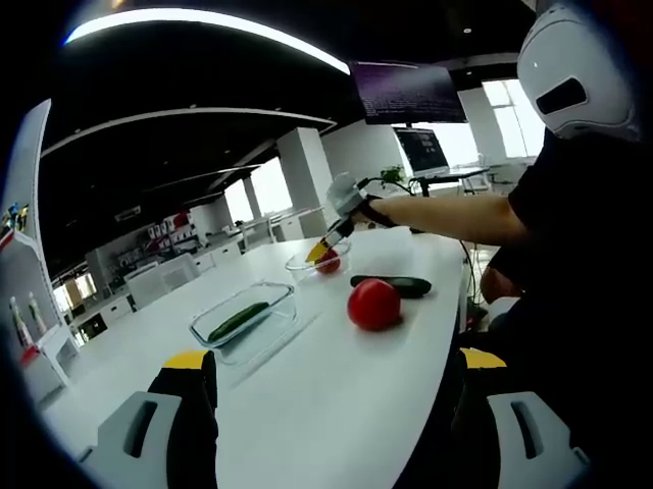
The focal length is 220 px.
1. Can you tell how far the point at (490, 156) is from the camera (inches)?
About 123.2 inches.
2. Check whether the distance from the camera to the table seen at (337, 398) exceeds 6 inches. True or false?
true
3. Can you estimate how far the loose cucumber seen at (413, 287) is from the table seen at (337, 398) (inches)?
About 8.2 inches, straight-line.
4. How far apart, point to point, are the point at (352, 129) and the loose tomato seen at (373, 304) (inches)?
202.5 inches or so.
5. Estimate depth: the loose cucumber seen at (413, 287). I need it in inches.
12.8 inches from the camera.
6. Please estimate how far the point at (383, 411) lies from the point at (193, 111). I need it in inches.
I'd say 128.1 inches.
7. in the picture how much farther away the point at (193, 111) is than the loose tomato seen at (373, 304)
I need it in inches.
66.0 inches farther.
